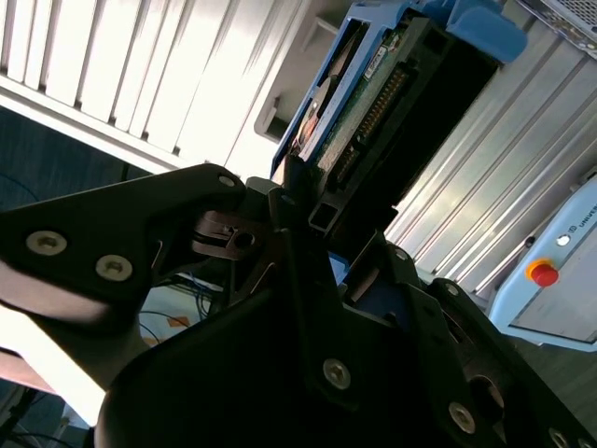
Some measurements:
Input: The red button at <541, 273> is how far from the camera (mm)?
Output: 474 mm
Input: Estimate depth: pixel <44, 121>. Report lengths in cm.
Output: 43 cm
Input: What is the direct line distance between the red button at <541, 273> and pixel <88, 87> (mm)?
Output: 597 mm
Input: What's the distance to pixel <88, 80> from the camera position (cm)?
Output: 41 cm
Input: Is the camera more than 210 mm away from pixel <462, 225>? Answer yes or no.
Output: Yes
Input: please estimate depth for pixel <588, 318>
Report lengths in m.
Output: 0.55 m
